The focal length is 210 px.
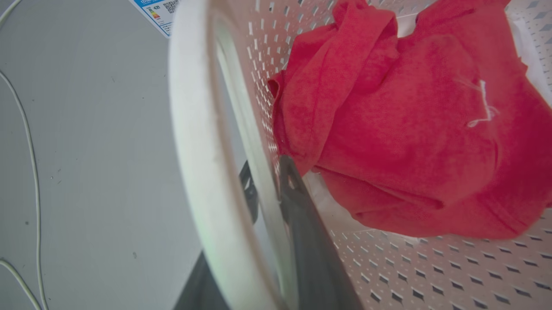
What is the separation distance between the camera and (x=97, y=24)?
20.32 inches

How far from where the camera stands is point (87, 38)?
51.4cm
